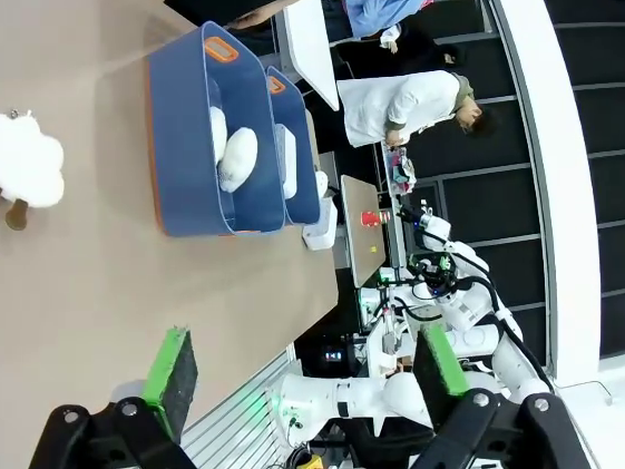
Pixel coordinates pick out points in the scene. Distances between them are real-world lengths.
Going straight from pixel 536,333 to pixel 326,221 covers 428.4 centimeters.
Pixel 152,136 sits 46.6 centimeters from the camera.
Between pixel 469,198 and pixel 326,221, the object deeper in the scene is pixel 469,198.
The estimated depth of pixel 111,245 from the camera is 39.1 centimeters.
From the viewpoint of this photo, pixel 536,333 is 416.1 centimeters away.
